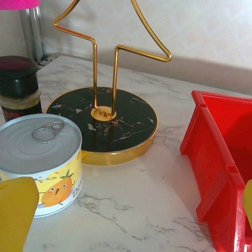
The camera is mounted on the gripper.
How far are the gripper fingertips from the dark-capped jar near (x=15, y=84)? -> 15.8 cm
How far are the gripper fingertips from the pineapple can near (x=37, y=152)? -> 10.9 cm
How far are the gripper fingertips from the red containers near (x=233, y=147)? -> 24.7 cm
